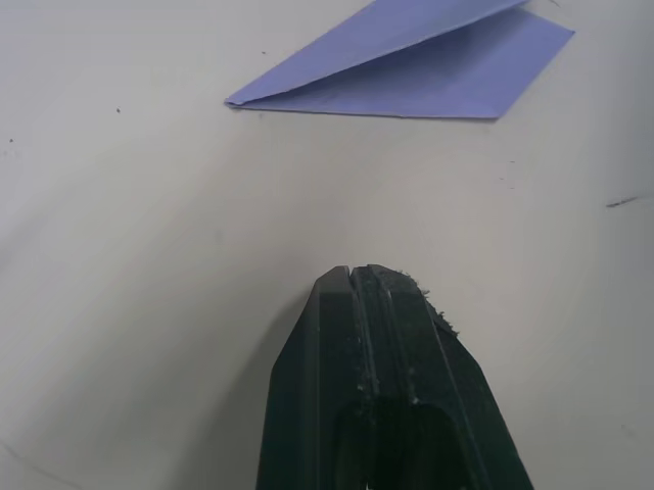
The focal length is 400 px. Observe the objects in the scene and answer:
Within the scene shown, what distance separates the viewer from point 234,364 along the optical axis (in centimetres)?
9.4

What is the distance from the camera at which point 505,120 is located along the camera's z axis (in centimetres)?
13.7

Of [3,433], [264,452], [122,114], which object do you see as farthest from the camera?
[122,114]

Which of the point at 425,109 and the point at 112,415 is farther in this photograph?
the point at 425,109

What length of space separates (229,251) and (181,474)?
0.053 meters

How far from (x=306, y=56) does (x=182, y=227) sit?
78mm

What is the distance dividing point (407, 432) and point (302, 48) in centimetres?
13.5

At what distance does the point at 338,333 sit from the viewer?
0.065 m

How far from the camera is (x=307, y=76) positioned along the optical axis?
0.447 ft

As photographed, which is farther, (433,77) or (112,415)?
(433,77)

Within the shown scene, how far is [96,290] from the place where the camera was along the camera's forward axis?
100mm

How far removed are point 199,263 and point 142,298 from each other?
0.016 m

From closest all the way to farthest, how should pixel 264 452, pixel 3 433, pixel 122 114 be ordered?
1. pixel 264 452
2. pixel 3 433
3. pixel 122 114

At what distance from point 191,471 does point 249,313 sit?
0.117 ft

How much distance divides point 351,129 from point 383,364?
9.1 centimetres

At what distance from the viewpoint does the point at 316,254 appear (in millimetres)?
112

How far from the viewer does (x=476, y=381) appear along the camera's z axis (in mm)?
62

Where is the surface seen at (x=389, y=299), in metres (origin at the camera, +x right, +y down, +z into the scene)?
(0.011, 0.010, 0.071)

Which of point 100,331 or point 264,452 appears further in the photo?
point 100,331

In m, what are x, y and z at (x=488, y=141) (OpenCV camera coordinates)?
(0.053, -0.034, 0.132)

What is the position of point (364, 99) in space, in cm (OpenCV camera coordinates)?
(1.3, -5.0, 13.8)

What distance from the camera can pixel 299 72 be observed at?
0.138 metres

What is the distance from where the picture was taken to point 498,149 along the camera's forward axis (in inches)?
5.16
